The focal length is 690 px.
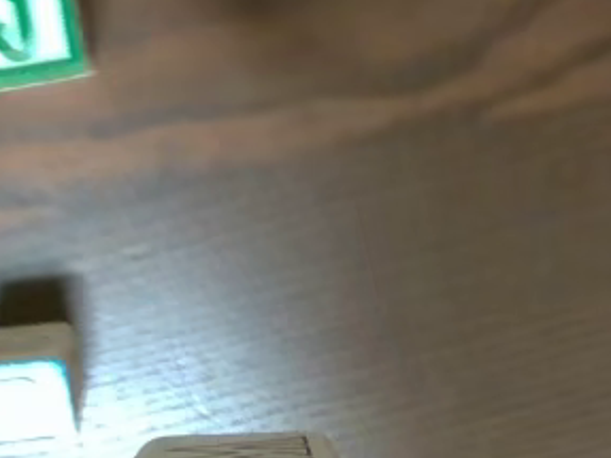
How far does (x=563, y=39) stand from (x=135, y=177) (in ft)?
0.471

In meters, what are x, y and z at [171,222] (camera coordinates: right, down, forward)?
(-0.044, -0.002, 0.222)

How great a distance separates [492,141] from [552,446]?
0.399 feet

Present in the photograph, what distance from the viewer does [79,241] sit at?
21.7 centimetres

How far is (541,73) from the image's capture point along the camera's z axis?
0.781ft

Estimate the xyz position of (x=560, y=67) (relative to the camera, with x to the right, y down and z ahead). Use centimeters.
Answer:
(8.1, -5.2, 23.9)

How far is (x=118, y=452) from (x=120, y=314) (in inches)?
2.08

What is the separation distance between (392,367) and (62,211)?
127 mm

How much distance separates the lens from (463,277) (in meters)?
0.249

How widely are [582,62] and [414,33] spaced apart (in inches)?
2.27

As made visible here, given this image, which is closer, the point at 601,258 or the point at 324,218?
the point at 324,218

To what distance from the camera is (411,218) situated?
240mm

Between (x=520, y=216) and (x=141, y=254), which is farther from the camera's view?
(x=520, y=216)

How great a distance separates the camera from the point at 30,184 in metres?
0.209

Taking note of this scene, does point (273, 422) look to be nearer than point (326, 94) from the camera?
No

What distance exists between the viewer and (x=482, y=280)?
251 mm

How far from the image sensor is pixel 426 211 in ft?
0.789

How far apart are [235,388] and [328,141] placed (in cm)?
9.1

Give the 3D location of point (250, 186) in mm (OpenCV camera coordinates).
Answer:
(-19, -14, 225)

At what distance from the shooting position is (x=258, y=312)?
235 mm

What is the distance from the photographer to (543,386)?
26.7 cm
